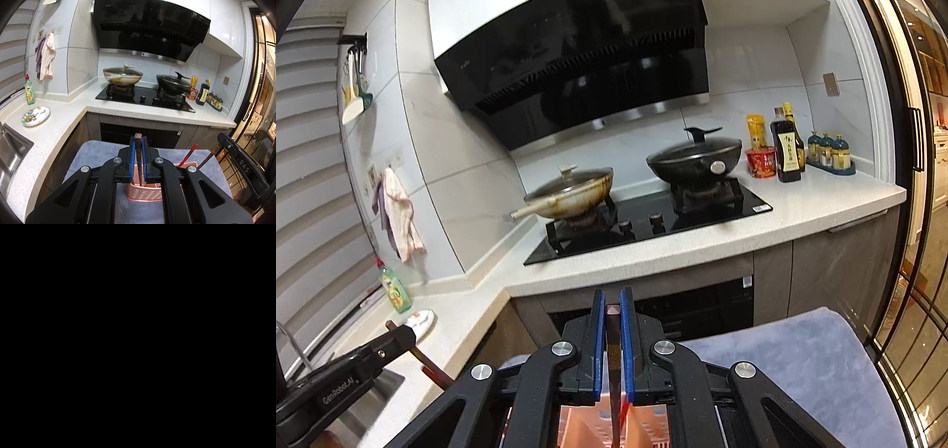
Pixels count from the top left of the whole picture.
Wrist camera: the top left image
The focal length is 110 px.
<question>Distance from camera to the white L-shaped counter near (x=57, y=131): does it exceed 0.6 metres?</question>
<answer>Nope</answer>
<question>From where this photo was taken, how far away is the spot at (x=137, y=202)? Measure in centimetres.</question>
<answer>24.7 centimetres</answer>
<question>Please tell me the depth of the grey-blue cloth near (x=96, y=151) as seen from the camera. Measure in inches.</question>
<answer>16.1 inches</answer>
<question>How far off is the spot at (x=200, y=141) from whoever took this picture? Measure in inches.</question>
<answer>31.4 inches</answer>
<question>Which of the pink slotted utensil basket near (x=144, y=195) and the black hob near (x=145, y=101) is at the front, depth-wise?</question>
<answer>The pink slotted utensil basket</answer>
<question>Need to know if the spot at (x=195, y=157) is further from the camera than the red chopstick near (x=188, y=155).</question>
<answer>Yep</answer>
